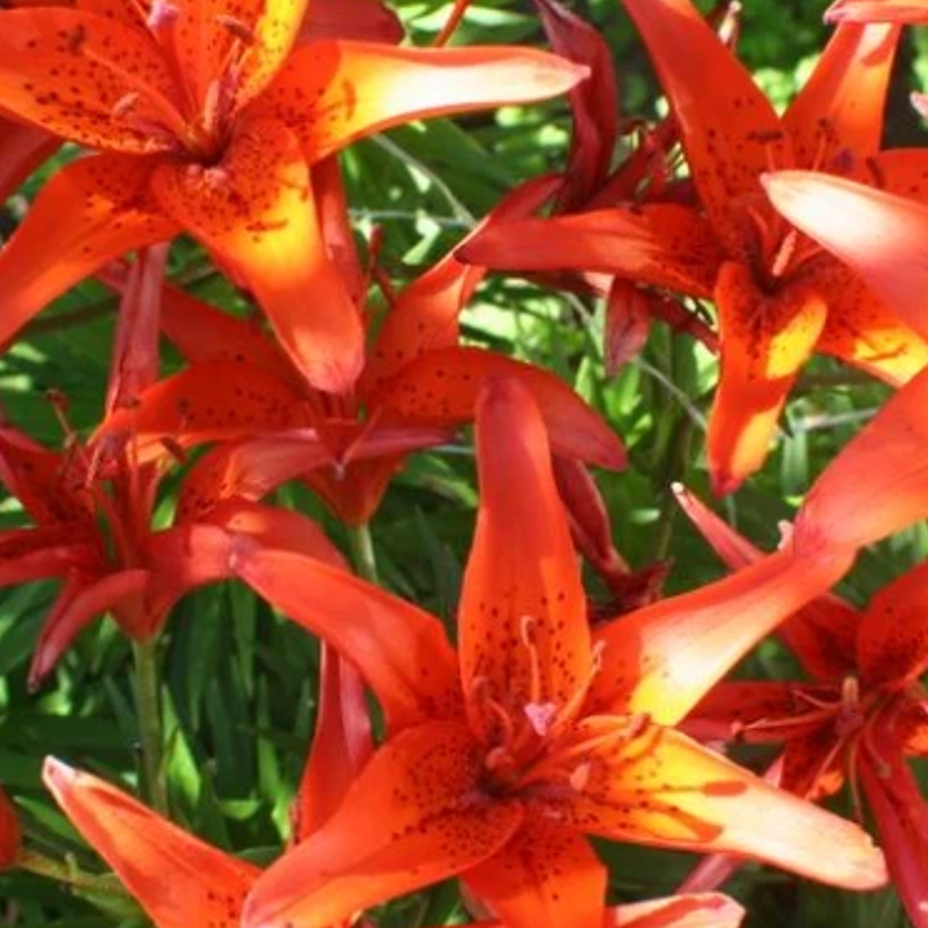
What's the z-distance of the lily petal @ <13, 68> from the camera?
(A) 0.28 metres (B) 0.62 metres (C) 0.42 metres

B

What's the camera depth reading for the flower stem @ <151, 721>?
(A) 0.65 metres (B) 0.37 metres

A

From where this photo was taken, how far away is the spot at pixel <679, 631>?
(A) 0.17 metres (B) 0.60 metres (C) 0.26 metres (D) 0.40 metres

B

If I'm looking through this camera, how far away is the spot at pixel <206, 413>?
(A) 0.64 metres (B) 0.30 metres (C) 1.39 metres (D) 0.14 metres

A

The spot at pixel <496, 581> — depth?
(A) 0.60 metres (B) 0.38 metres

A

